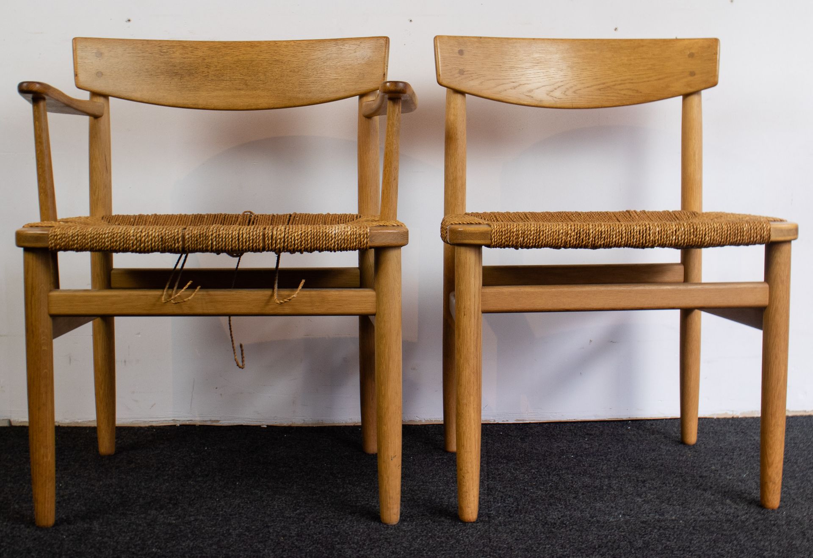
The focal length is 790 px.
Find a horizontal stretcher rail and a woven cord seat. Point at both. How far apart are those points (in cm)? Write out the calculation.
Horizontal stretcher rail: at (211, 302), depth ≈ 117.5 cm
Woven cord seat: at (214, 232), depth ≈ 113.5 cm
Offset across the image ≈ 10.4 cm
Depth offset = 117.5 - 113.5 = 4.0 cm
Distance = √(offset across the image² + depth offset²) = √(10.4² + 4.0²) = 11.1 cm
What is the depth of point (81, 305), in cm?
118.1
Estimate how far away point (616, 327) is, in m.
1.695
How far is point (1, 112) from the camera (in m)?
1.626
